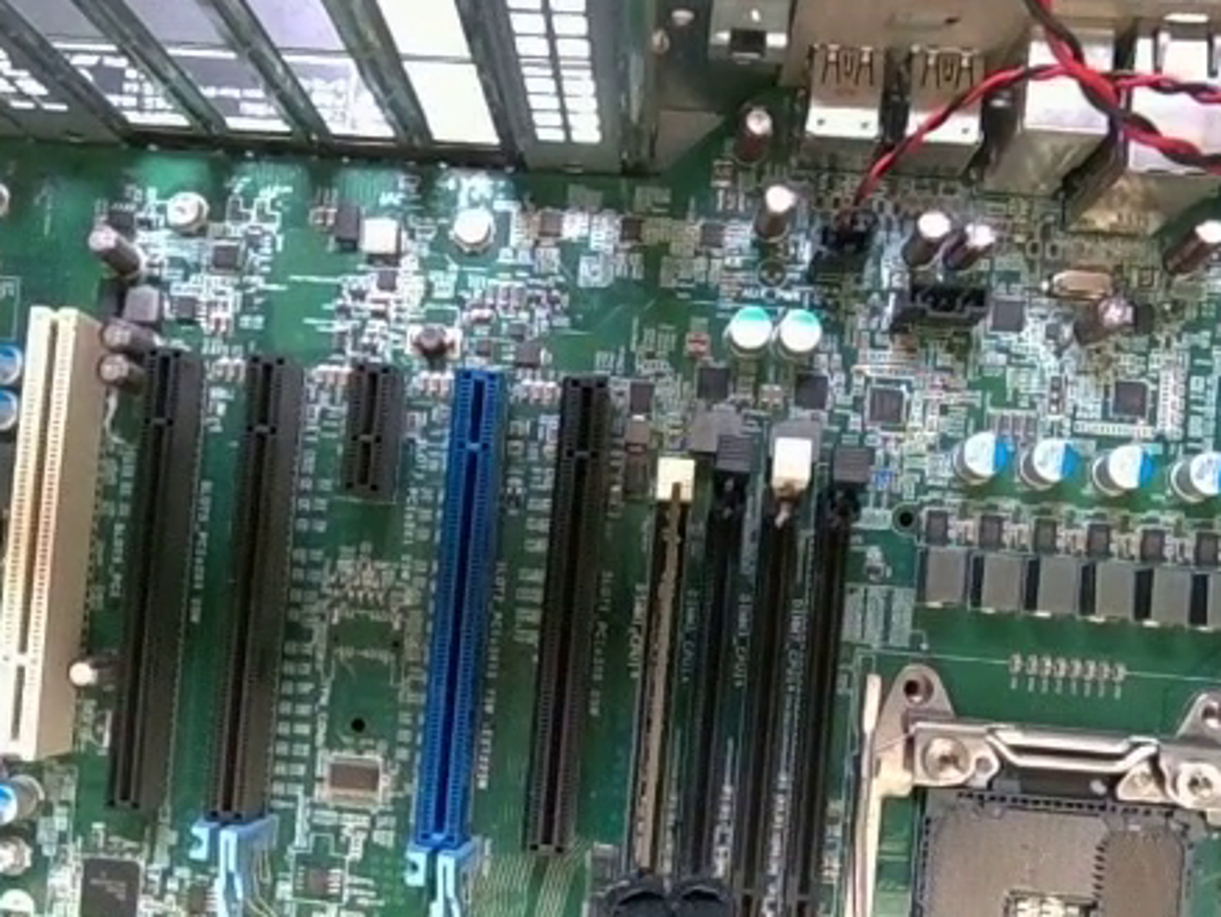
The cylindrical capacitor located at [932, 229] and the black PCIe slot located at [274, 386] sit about 12.6 cm from each other.
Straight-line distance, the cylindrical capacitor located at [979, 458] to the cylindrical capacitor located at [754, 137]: 7.3 cm.
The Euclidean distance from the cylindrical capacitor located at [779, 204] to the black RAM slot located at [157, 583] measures 13.8 cm.
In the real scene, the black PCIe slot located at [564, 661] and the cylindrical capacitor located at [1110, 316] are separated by 11.8 cm, point to point.
